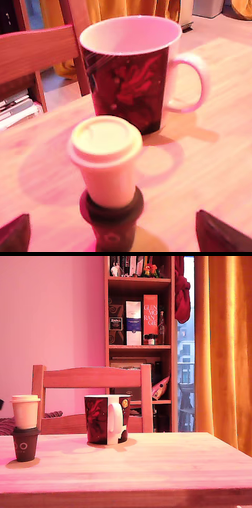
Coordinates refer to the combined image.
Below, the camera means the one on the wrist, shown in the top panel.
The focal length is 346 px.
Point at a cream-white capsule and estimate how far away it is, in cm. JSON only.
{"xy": [106, 159], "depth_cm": 15.8}
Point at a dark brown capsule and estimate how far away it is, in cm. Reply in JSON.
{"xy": [111, 223], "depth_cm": 18.2}
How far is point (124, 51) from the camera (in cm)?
32.4
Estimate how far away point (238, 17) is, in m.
2.461
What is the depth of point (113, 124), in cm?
17.5
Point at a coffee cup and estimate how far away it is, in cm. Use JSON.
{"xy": [130, 71], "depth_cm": 25.9}
